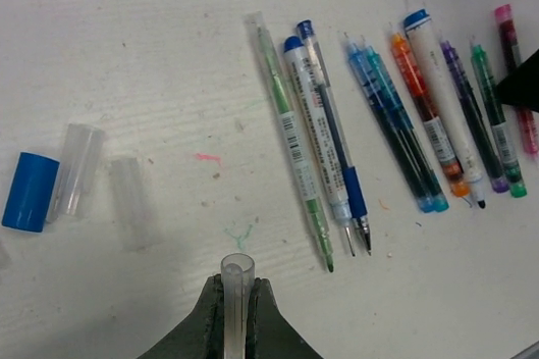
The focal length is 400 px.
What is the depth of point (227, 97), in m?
0.20
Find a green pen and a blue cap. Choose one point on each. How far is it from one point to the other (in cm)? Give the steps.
Green pen: at (291, 131), depth ~ 21.0 cm
Blue cap: at (32, 188), depth ~ 15.6 cm
Offset across the image ~ 11.1 cm
Depth offset = 21.0 - 15.6 = 5.4 cm
Distance = sqrt(offset across the image**2 + depth offset**2) = sqrt(11.1**2 + 5.4**2) = 12.3 cm
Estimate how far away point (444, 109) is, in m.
0.25
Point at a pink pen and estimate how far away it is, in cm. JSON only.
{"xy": [502, 13], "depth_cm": 28.6}
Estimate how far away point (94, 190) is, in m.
0.18
